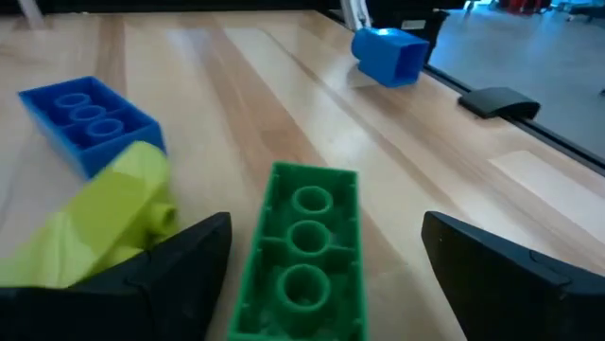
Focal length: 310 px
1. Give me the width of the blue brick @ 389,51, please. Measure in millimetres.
41 millimetres
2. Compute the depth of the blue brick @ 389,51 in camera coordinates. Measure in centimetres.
21.8 centimetres
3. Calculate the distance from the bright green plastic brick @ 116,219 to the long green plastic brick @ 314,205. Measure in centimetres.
5.5 centimetres
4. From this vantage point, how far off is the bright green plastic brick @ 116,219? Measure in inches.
3.0 inches
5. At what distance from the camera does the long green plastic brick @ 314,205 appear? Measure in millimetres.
99 millimetres
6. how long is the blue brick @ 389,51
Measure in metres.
0.058 metres
